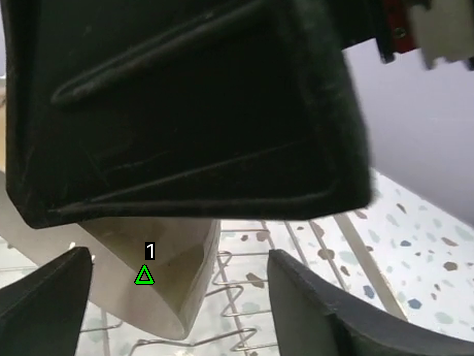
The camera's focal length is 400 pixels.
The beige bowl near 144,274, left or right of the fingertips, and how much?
0.8 centimeters to the left
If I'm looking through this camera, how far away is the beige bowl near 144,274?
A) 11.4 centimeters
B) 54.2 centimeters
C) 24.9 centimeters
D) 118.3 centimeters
A)
